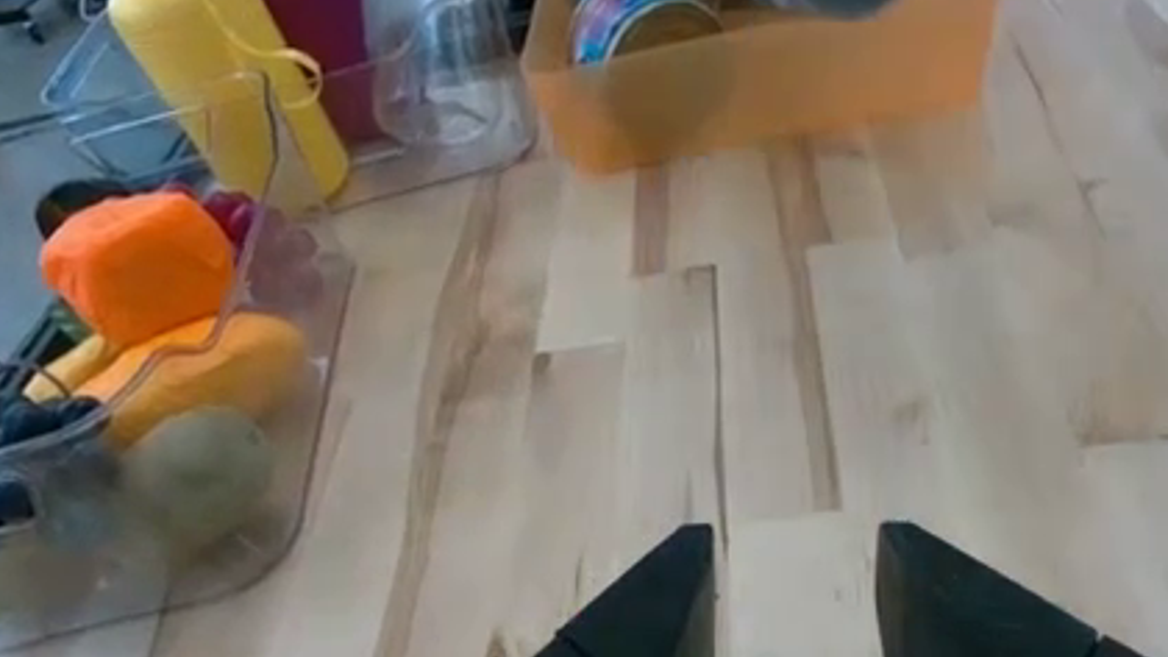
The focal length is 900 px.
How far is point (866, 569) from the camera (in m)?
0.31
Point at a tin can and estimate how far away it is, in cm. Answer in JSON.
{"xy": [638, 12], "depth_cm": 46.6}
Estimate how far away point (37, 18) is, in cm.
384.4
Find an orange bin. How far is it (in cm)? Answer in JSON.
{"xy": [799, 73], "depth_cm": 47.4}
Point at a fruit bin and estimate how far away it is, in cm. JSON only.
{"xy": [162, 483], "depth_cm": 33.3}
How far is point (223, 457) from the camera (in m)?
0.34
